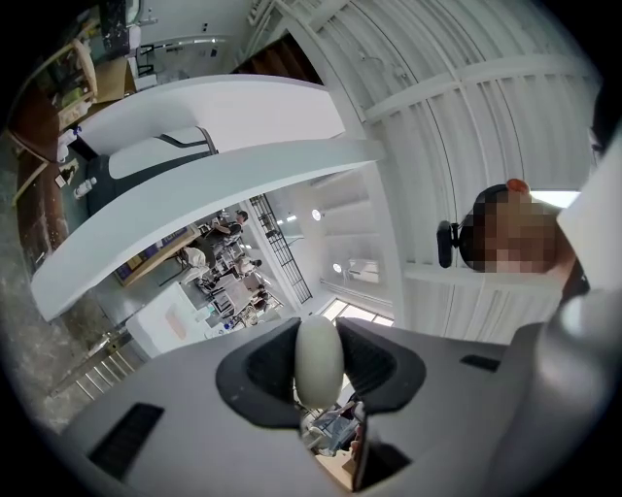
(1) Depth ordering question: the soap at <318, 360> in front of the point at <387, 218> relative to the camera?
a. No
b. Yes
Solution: b.
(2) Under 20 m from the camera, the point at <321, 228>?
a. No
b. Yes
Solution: b.
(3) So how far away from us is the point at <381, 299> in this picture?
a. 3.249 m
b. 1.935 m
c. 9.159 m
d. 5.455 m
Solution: d.
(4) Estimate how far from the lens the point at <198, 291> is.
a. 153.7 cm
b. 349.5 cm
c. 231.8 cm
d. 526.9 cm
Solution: c.
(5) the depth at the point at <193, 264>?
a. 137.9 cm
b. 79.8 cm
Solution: a.
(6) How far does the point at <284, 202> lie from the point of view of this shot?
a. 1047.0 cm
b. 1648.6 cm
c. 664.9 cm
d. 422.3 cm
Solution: c.
